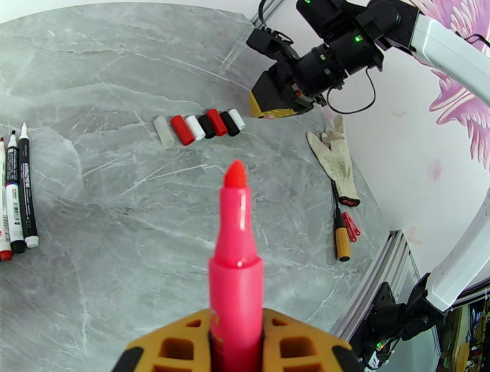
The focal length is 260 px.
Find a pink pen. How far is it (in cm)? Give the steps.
Position in the image: (235, 265)
Edge pixels: (208, 266), (263, 266)
Apparent span = 263 - 208 = 55 px
Real span ≈ 1.4 cm
Depth = focal length × real span / apparent span = 260 × 1.4 / 55 = 6.6 cm
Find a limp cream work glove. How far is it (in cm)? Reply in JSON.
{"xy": [331, 150], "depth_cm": 46.8}
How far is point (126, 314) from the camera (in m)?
0.201
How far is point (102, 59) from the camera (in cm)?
29.2
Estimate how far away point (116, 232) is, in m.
0.228
